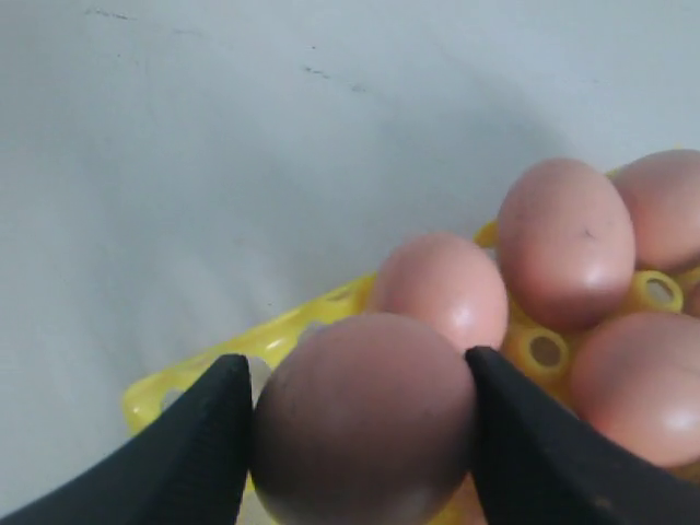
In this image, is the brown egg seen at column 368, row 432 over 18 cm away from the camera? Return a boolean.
false
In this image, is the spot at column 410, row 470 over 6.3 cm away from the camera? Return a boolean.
true
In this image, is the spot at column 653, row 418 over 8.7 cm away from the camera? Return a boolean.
true
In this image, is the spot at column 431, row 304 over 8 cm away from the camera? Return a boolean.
true
